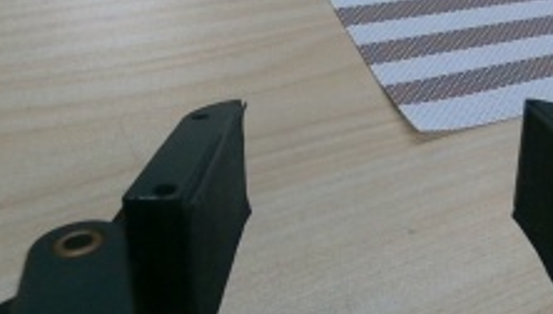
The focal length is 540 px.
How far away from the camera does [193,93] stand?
7.38 inches

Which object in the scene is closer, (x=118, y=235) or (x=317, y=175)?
(x=118, y=235)

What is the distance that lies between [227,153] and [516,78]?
159mm

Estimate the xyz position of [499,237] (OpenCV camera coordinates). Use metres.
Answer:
(0.069, 0.025, 0.164)

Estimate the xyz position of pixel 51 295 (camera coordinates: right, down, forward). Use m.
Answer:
(-0.024, 0.015, 0.063)

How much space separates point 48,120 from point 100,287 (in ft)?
0.41

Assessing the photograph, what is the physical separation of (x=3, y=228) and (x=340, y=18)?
0.14 meters

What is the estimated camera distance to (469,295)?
152mm

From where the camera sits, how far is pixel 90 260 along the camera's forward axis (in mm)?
68

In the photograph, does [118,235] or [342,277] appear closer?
[118,235]

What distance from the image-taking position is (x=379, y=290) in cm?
15.2

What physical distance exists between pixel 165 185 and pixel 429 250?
10.6cm

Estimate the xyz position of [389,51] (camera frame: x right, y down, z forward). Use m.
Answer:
(0.045, -0.042, 0.209)

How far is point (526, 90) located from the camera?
0.665 ft

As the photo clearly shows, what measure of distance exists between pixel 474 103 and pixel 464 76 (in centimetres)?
1.4

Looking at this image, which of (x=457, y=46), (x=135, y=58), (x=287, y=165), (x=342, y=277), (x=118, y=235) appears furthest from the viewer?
(x=457, y=46)

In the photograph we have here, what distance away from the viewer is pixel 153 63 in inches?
7.64

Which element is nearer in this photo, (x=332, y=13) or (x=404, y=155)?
(x=404, y=155)

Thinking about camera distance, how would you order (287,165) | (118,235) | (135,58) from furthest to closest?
(135,58), (287,165), (118,235)

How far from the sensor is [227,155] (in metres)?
0.09

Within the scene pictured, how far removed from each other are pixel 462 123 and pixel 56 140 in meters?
0.13

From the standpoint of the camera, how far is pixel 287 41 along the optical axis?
20.7cm

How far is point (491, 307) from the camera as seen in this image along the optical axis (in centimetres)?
15.0
